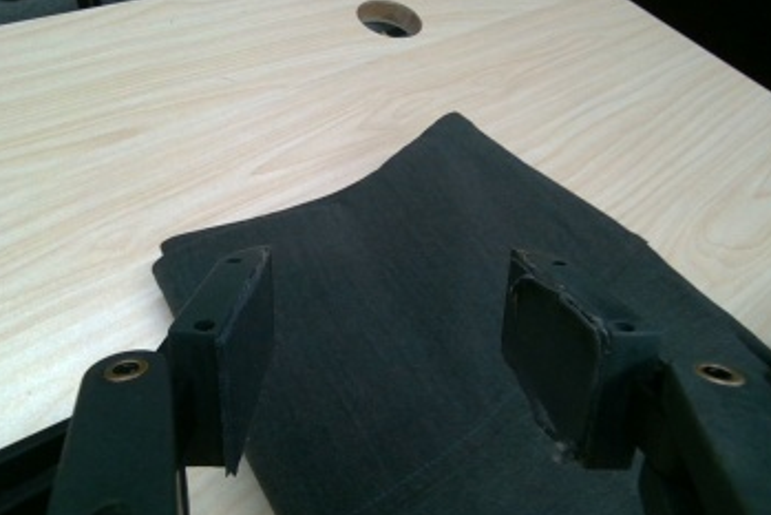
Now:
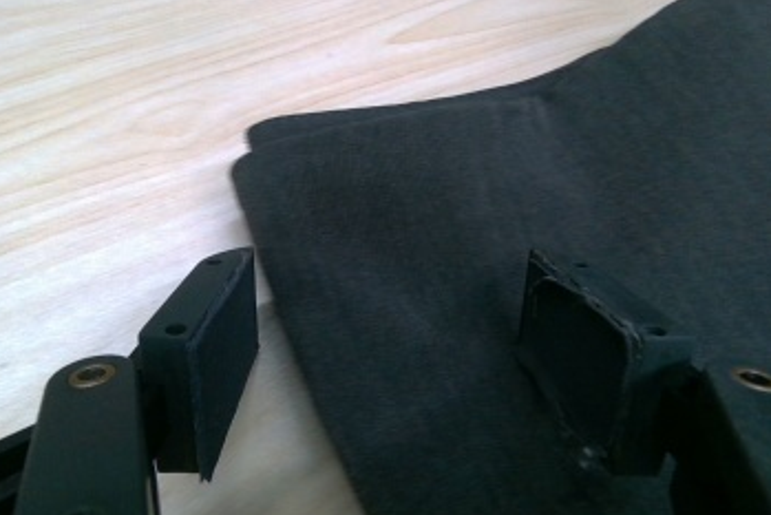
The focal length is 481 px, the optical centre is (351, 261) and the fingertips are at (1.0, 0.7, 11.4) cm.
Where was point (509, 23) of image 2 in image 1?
[332, 151]
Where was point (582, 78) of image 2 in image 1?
[366, 189]
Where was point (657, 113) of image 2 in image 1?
[399, 211]
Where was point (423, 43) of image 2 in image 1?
[274, 172]
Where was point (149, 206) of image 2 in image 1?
[106, 294]
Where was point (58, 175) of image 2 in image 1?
[50, 281]
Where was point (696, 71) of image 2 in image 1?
[419, 185]
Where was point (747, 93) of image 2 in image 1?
[444, 196]
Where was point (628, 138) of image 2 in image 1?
[385, 227]
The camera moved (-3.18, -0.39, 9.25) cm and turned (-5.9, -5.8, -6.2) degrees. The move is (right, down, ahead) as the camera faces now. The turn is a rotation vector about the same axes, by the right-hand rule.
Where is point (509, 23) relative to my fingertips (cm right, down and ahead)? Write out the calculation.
In image 1: (332, 151)
Lens distortion: small
Corrected for the turn = (332, 151) rotated by (5.9, 5.8, 6.2) degrees = (396, 98)
Disparity in x = 396 - 509 = -113 px
Pixels from centre = 396 - 351 = 45 px
Depth = (focal length * move right - pixels from centre * move ahead) / disparity = (481 * (-3.18) - 45 * 9.25) / (-113) = (-1529.58 - 416.25) / (-113) = -1945.83 / (-113) = 17.2 cm
Right of the camera = (x - centre x) * depth / focal length = (509 - 351) * 17.2 / 481 = 5.6 cm
Down from the camera = (y - centre y) * depth / focal length = (23 - 261) * 17.2 / 481 = -8.5 cm
Offset = (right, down, depth) - fingertips = (5.6, -8.5, 17.2) - (1.0, 0.7, 11.4) = (4.6, -9.2, 5.8) cm
Would the fingertips close on that exact spot? no
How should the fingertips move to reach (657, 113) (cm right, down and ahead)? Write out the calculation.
In image 1: (399, 211)
Lens distortion: small
Corrected for the turn = (399, 211) rotated by (5.9, 5.8, 6.2) degrees = (458, 167)
Disparity in x = 458 - 657 = -199 px
Pixels from centre = 458 - 351 = 107 px
Depth = (focal length * move right - pixels from centre * move ahead) / disparity = (481 * (-3.18) - 107 * 9.25) / (-199) = (-1529.58 - 989.75) / (-199) = -2519.33 / (-199) = 12.7 cm
Right of the camera = (x - centre x) * depth / focal length = (657 - 351) * 12.7 / 481 = 8.1 cm
Down from the camera = (y - centre y) * depth / focal length = (113 - 261) * 12.7 / 481 = -3.9 cm
Offset = (right, down, depth) - fingertips = (8.1, -3.9, 12.7) - (1.0, 0.7, 11.4) = (7.1, -4.6, 1.3) cm
Would the fingertips close on that exact spot? no
